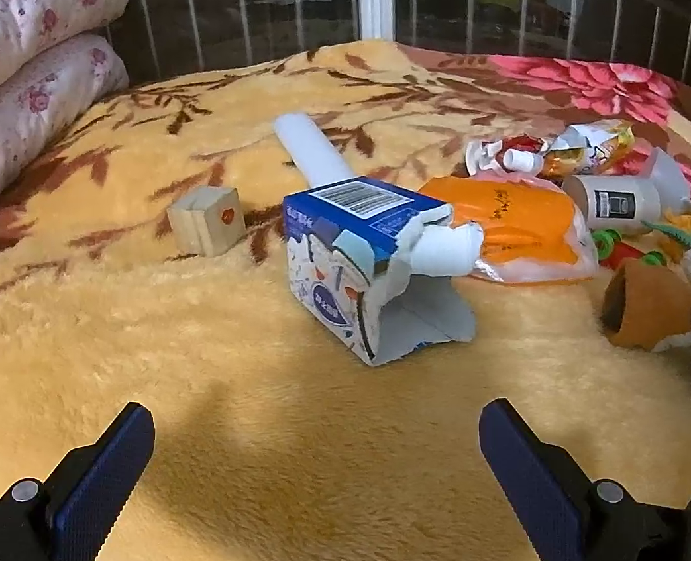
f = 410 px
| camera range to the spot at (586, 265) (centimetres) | 21 |
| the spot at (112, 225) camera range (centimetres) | 29 |
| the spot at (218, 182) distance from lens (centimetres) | 32 |
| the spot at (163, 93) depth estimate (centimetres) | 52 |
